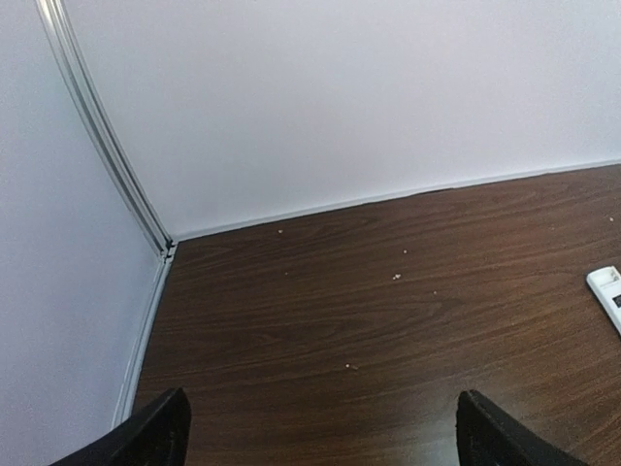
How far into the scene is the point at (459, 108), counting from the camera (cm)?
about 48.0cm
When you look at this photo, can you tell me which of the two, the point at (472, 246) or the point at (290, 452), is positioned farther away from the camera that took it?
the point at (472, 246)
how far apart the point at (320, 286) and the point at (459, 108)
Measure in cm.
about 36.8cm
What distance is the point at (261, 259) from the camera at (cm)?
about 49.6cm
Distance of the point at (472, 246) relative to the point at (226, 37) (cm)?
about 46.5cm
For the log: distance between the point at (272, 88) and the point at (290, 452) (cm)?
about 47.2cm
